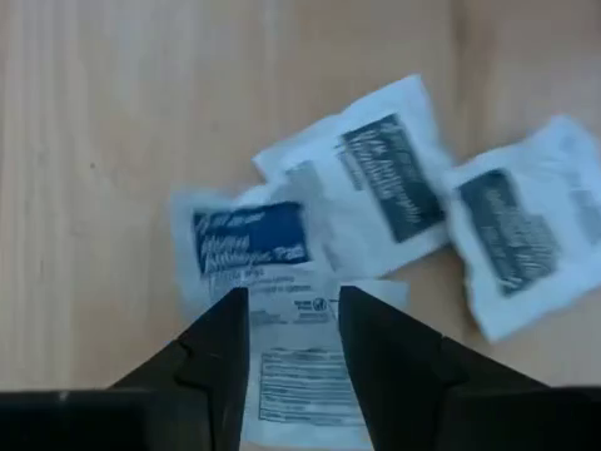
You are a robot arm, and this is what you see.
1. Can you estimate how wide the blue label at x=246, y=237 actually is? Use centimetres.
1.7
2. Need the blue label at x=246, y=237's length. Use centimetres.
3.1
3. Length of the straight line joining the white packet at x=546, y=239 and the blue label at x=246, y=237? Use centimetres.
8.9
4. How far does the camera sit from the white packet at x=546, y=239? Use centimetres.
11.9
